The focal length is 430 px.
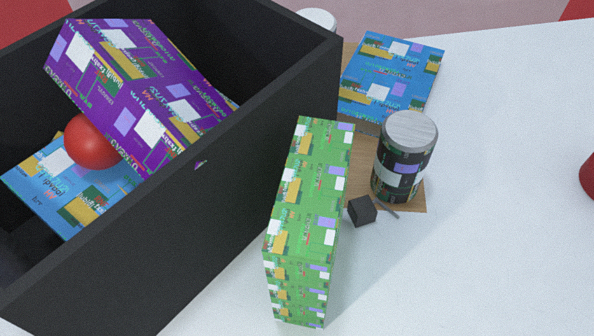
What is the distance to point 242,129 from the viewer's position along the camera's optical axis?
1.313ft

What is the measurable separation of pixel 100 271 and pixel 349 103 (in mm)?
430

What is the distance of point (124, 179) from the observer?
18.45 inches

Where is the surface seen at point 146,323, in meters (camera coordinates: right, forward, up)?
(-0.159, 0.460, -0.164)

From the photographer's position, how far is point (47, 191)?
1.471 ft

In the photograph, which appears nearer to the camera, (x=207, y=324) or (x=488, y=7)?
(x=207, y=324)

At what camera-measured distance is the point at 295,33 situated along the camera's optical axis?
48.4cm

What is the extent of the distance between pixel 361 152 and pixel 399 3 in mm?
655

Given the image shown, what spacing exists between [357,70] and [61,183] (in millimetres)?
459

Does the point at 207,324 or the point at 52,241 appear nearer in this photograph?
the point at 207,324

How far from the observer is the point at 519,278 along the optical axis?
1.728 feet

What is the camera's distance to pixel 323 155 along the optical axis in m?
0.402

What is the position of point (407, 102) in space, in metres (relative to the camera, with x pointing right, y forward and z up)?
(0.167, 0.660, 0.099)

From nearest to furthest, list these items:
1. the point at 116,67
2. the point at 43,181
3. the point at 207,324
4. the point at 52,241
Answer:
the point at 116,67, the point at 43,181, the point at 207,324, the point at 52,241

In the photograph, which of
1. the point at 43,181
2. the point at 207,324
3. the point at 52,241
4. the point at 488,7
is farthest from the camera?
the point at 488,7

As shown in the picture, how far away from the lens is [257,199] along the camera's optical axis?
1.657 ft

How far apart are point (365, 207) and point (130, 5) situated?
0.382 metres

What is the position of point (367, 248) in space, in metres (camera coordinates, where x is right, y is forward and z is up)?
(0.090, 0.553, -0.103)

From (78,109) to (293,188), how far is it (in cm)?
33.2

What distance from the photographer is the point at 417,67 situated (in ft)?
2.312

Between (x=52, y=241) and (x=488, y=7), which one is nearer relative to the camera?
(x=52, y=241)

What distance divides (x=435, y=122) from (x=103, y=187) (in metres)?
0.481

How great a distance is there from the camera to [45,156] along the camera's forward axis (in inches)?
18.46
